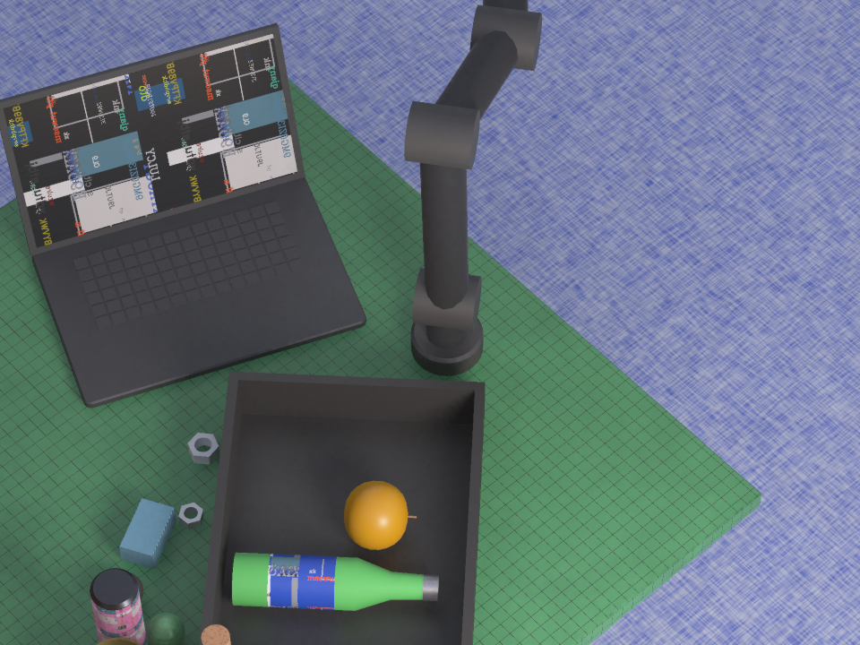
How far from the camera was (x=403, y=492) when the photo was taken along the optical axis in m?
3.522

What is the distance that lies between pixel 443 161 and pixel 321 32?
1.588 meters

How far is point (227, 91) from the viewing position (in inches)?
144.99

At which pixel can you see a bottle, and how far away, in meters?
(322,582), 3.387 meters

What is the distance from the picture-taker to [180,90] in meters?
3.660

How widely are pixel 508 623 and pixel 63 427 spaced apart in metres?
0.588

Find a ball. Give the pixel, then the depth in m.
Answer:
[166, 630], 3.373 m

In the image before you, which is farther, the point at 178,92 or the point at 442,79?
the point at 442,79

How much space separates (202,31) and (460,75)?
155.9cm

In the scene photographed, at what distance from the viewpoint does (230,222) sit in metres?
3.740

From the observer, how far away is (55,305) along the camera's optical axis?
12.036 ft

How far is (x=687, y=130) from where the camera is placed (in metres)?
4.674

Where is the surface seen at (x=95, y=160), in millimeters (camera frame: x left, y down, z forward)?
(407, -197, 3672)

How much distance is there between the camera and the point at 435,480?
11.585 feet

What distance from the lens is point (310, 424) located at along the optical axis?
3.578 m

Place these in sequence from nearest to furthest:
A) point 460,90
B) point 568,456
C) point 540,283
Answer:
1. point 460,90
2. point 568,456
3. point 540,283

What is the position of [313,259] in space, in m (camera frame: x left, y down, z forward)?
(0.143, -0.078, 3.708)

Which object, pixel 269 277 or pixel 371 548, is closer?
pixel 371 548

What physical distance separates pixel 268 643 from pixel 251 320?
44.3 centimetres
